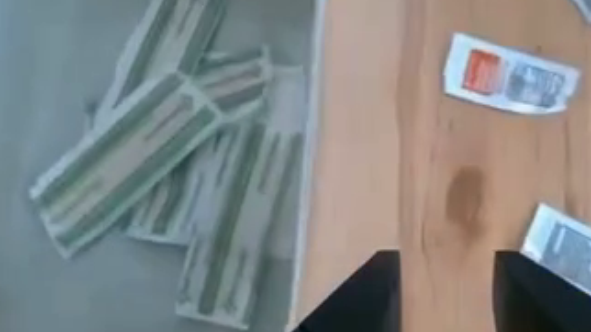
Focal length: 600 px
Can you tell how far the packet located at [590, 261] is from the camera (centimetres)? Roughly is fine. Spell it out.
Twenty-five centimetres
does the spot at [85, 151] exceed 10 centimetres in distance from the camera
Yes
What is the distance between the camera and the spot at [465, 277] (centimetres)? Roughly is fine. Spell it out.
Twenty-six centimetres
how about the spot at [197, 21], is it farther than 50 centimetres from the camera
No
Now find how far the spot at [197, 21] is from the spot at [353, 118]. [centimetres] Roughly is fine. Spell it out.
Nine centimetres
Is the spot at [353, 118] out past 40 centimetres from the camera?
No
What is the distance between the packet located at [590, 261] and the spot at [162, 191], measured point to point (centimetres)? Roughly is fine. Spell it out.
Nineteen centimetres
